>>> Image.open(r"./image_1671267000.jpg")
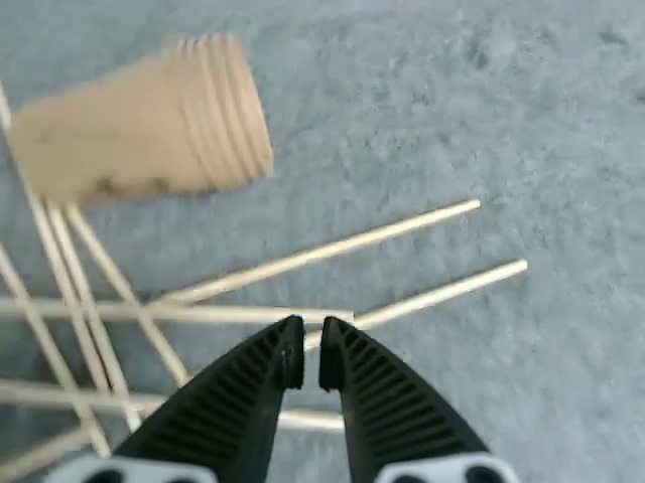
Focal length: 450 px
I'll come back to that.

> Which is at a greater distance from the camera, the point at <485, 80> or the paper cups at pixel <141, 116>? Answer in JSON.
{"result": "point at <485, 80>"}
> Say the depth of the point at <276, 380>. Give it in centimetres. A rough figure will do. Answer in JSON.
{"result_cm": 11}
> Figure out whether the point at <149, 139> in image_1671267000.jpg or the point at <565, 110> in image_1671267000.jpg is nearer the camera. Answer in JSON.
{"result": "point at <149, 139> in image_1671267000.jpg"}
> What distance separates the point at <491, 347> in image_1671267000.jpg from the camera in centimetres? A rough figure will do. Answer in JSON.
{"result_cm": 24}
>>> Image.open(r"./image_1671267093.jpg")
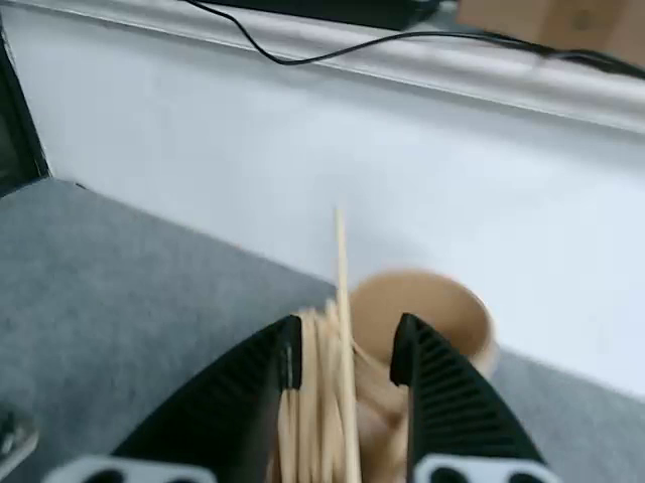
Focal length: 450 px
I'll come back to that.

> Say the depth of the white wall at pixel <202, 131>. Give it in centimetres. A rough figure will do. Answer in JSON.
{"result_cm": 48}
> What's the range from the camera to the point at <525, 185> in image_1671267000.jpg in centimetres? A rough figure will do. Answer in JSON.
{"result_cm": 27}
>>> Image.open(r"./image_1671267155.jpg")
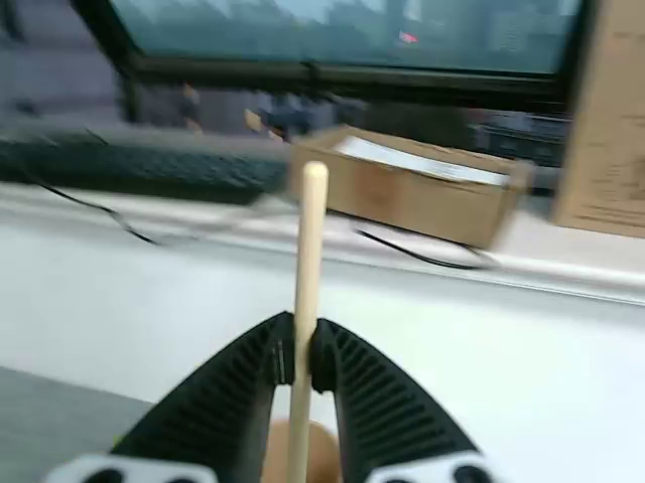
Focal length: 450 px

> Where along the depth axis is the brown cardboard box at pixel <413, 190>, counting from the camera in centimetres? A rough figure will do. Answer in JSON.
{"result_cm": 35}
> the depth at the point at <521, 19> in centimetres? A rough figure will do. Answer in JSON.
{"result_cm": 66}
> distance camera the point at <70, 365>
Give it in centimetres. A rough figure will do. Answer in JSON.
{"result_cm": 56}
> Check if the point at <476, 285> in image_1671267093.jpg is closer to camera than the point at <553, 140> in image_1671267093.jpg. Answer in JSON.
{"result": false}
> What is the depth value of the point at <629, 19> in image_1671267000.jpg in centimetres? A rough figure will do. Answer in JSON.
{"result_cm": 31}
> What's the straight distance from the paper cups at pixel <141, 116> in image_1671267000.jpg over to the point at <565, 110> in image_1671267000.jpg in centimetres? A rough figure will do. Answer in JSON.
{"result_cm": 25}
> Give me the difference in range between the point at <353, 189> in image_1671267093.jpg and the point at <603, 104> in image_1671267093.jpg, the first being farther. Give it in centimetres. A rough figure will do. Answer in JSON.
{"result_cm": 15}
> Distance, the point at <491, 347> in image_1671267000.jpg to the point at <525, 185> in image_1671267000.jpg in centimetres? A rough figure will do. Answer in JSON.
{"result_cm": 10}
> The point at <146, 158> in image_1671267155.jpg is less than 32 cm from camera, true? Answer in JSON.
{"result": false}
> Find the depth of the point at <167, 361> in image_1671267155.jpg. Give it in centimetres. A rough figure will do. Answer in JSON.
{"result_cm": 52}
